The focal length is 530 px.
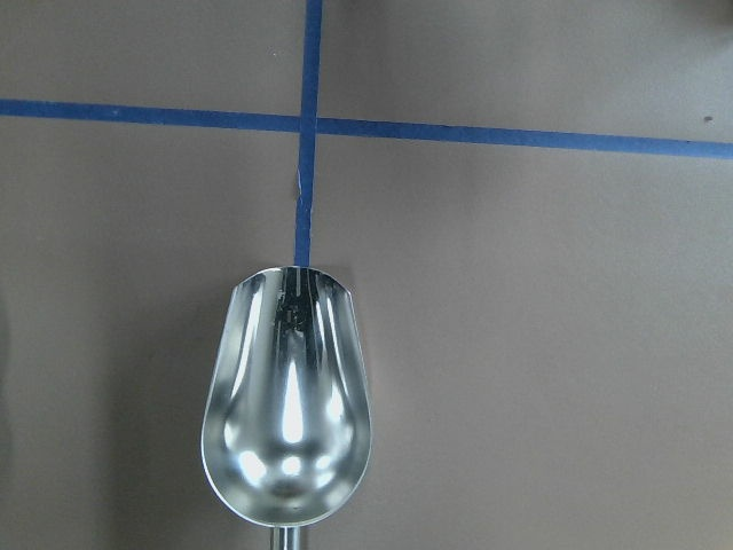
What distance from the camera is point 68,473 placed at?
0.34m

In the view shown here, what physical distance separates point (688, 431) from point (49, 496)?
1.383 feet

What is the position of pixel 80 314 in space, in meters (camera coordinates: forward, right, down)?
(0.331, -0.180, 0.026)

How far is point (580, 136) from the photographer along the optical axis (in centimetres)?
34.0

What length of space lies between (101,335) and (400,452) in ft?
0.67

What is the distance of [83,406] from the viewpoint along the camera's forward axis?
0.34 meters

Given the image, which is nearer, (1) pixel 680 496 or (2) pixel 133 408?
(2) pixel 133 408

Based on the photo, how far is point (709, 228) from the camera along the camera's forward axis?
348 mm

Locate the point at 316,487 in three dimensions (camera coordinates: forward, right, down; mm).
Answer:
(312, -30, 126)

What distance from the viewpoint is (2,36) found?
1.046 ft

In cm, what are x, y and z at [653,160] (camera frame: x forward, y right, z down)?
(34.3, 18.5, -7.3)

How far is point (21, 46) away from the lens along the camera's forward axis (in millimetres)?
320

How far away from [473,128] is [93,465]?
0.32 metres

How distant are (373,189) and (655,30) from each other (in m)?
0.21

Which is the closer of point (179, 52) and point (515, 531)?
point (179, 52)

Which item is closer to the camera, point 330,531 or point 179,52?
point 179,52

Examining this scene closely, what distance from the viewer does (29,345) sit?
33.1 cm

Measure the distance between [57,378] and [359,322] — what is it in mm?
193

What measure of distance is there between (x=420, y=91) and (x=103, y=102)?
19.6 cm

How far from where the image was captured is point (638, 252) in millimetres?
347

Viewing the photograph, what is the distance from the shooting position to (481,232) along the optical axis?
0.34 m
